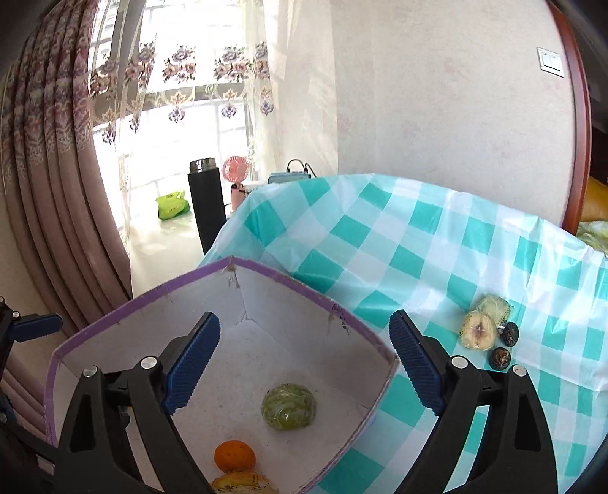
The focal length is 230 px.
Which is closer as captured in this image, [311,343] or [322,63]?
[311,343]

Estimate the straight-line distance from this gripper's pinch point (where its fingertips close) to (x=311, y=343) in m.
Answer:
0.146

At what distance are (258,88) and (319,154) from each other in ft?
1.414

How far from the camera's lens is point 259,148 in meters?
1.049

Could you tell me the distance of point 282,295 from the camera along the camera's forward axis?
26.7 cm

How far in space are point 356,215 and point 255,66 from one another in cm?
85.5

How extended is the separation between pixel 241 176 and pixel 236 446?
0.690 meters

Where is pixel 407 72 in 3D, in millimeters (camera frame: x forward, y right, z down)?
(610, 375, -661)

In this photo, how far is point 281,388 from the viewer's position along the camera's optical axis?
220 millimetres

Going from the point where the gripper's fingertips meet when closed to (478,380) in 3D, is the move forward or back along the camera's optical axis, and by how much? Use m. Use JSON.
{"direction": "back", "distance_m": 0.077}

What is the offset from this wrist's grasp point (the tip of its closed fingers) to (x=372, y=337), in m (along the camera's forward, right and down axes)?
(0.050, 0.054, 0.034)

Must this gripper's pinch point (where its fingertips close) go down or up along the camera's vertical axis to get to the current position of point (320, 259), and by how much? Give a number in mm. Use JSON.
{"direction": "up", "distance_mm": 25}

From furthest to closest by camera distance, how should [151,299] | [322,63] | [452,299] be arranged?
[322,63], [452,299], [151,299]

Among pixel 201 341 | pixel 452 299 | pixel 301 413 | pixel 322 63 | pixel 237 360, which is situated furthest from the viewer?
pixel 322 63

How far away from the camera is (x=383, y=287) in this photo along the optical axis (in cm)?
34.1

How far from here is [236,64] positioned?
0.724m

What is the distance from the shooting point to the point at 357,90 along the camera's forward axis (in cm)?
69.0

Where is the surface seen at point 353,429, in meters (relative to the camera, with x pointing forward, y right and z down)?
(0.195, 0.051, 0.190)

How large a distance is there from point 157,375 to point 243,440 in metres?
0.210

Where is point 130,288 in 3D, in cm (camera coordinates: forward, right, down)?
(60.4, -57.4, 11.9)

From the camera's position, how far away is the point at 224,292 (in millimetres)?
311

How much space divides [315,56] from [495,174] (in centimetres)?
73.7

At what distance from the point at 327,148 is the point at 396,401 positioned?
30.57 inches

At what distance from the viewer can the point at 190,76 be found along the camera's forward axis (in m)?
0.648

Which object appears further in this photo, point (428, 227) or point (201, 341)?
point (428, 227)

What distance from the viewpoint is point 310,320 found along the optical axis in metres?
0.246

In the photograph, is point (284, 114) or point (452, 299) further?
point (284, 114)
